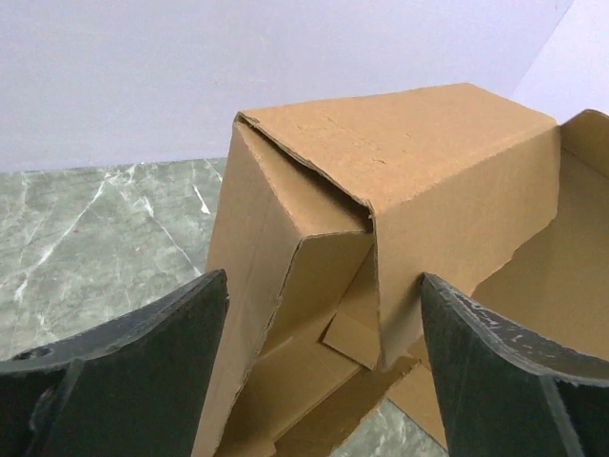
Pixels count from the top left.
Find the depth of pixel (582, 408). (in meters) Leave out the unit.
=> 0.048
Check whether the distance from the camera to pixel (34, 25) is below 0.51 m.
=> yep
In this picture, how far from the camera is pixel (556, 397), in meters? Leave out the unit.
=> 0.052
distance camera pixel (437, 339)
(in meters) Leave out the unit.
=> 0.117
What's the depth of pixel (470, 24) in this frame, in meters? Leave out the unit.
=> 0.615
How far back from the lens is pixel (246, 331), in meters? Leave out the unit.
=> 0.157
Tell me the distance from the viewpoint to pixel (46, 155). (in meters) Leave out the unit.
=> 0.453
